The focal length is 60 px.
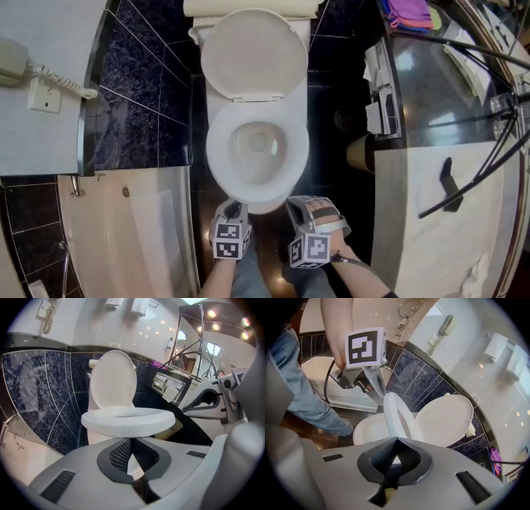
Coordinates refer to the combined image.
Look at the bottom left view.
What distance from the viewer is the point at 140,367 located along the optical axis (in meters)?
0.667

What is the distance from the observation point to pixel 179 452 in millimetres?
43

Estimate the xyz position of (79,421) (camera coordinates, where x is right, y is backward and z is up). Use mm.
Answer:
(-663, -658, -237)

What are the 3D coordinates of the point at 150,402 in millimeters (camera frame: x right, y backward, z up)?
(335, -1036, 5)

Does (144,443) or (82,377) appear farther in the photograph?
(82,377)

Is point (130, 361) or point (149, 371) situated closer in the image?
point (130, 361)

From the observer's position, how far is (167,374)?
458 millimetres

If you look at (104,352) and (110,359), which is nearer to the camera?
(110,359)

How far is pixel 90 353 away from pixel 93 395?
0.397 m

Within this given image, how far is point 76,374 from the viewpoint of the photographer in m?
0.471

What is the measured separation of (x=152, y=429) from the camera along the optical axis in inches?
3.61

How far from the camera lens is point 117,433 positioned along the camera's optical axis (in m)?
0.091

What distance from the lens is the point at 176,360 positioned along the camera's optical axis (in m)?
0.699

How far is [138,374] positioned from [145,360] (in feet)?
0.614

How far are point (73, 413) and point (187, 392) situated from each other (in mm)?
1016

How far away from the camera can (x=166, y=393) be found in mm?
479

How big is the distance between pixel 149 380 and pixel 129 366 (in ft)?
1.069

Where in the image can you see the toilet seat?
(129,421)
